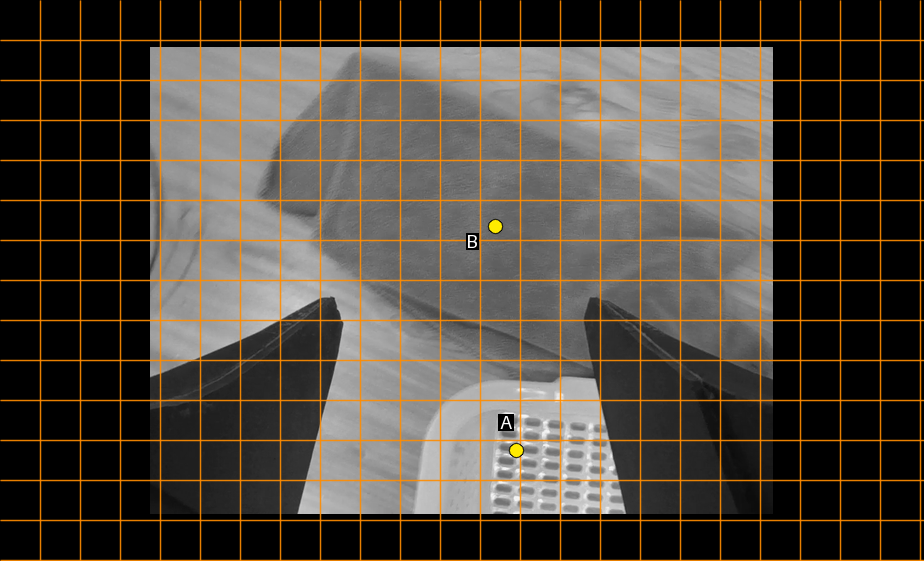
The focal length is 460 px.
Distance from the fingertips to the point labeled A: 21.3 centimeters.
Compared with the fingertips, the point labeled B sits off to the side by 2.2 centimeters right.
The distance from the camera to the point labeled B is 31.0 centimeters.
